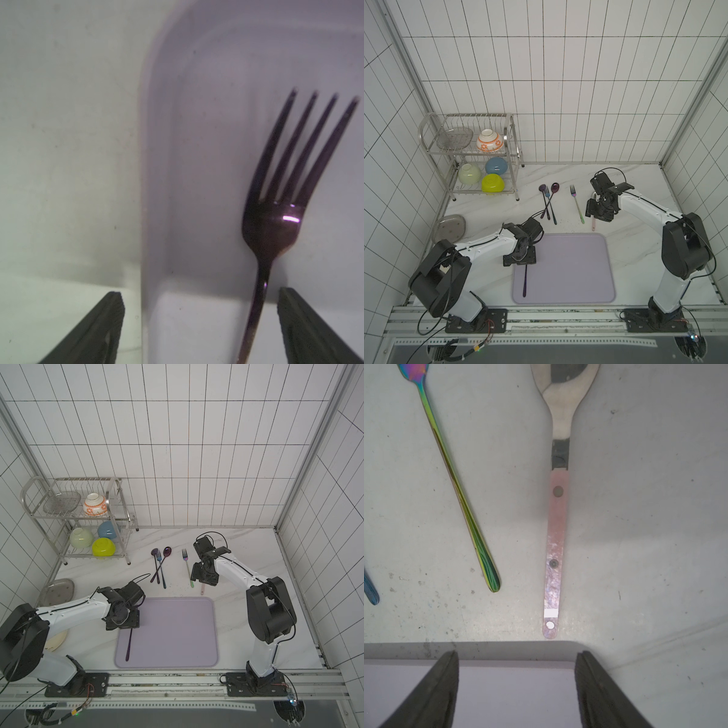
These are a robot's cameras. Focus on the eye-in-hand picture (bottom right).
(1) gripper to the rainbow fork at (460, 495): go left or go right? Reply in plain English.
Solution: To grasp the rainbow fork at (460, 495), the jaws have to slide left.
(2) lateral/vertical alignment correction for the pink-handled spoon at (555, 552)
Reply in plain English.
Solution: The in-plane displacement between the gripper axis and the pink-handled spoon at (555, 552) amounts to 2.5 centimeters to the right and 1.8 centimeters up.
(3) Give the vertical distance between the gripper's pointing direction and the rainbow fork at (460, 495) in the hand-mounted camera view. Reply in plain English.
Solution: The TCP, moving up or down in the tool frame to center on the rainbow fork at (460, 495), needs to go 5.0 centimeters up.
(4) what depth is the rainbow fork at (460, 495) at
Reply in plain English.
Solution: The rainbow fork at (460, 495) sits 15.6 centimeters from the camera.
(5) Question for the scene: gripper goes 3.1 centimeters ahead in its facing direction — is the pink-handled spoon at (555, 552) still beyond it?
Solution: Yep.
